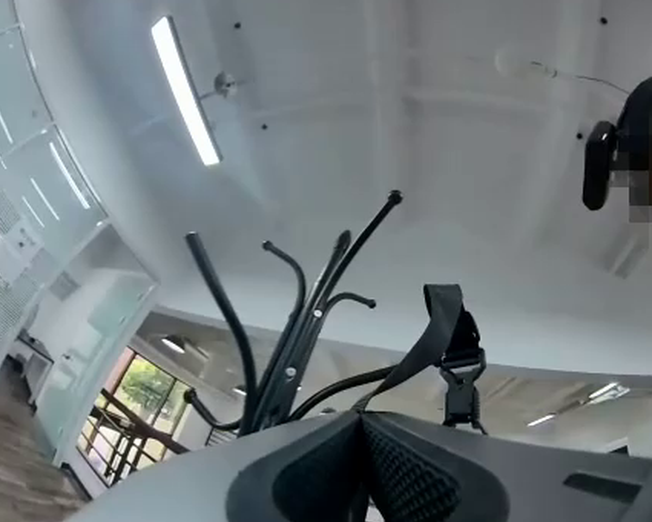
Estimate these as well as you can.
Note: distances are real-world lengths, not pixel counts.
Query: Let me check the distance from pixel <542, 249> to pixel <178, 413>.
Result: Looks like 8.02 meters.
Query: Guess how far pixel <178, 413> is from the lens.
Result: That's 4.82 meters.
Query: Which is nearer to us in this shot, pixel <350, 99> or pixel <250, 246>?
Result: That's pixel <350, 99>.
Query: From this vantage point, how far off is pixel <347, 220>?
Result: That's 2.71 meters.
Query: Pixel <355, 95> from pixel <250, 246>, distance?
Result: 2.13 meters
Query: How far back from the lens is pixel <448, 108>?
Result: Somewhere near 1.65 meters.
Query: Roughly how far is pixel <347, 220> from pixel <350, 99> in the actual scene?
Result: The distance is about 1.27 meters.
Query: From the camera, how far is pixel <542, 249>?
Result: Pixel <542, 249> sits about 1.88 meters away.
